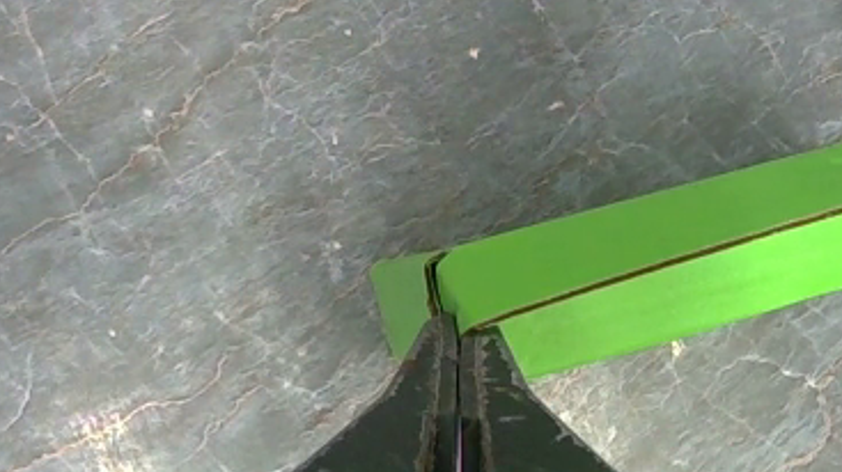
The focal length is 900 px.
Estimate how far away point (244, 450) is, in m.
0.219
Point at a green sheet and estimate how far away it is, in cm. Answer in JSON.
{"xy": [675, 262], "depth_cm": 13.7}
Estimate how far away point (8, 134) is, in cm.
21.8
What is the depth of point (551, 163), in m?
0.242
